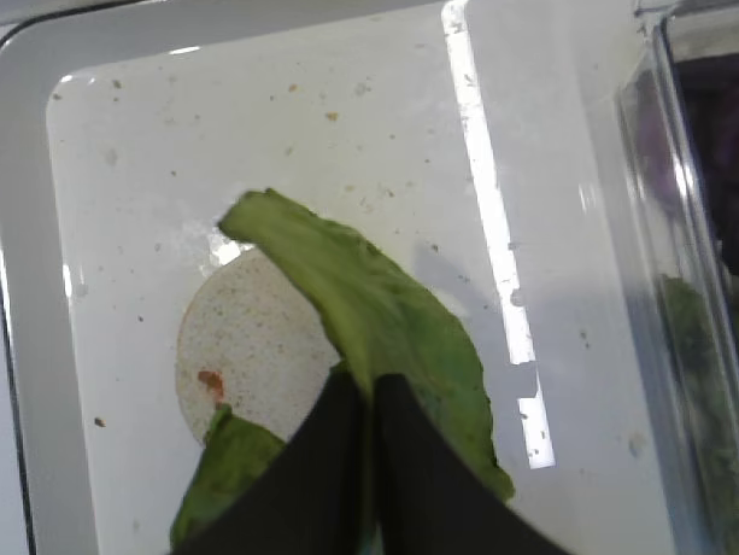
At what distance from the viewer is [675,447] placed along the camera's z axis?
0.215 meters

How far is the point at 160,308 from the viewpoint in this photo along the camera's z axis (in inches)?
9.08

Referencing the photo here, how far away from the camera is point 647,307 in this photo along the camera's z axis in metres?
0.217

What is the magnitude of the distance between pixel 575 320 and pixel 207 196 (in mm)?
148

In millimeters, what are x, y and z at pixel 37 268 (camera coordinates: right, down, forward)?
(-128, -4, 229)

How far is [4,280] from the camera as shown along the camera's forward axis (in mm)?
223

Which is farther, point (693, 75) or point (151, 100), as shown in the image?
point (151, 100)

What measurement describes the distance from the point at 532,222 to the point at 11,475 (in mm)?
223

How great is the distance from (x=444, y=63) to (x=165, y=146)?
114 millimetres

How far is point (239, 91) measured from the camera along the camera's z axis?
23.1cm

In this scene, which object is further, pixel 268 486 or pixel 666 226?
pixel 666 226

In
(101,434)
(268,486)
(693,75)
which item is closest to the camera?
(268,486)

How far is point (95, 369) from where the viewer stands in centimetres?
23.2

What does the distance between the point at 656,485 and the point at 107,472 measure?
204mm

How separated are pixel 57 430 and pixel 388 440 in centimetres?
18.5

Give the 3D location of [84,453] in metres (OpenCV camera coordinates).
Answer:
(-0.109, 0.067, 0.231)

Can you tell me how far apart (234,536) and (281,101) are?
0.625ft

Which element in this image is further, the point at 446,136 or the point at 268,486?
the point at 446,136

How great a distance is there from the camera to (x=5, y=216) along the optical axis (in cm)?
22.3

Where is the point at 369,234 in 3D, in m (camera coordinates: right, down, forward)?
(0.000, -0.016, 0.225)

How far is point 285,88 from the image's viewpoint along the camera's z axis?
22.9 cm

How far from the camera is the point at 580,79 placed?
0.726ft

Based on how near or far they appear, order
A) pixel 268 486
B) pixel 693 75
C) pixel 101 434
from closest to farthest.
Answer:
1. pixel 268 486
2. pixel 693 75
3. pixel 101 434
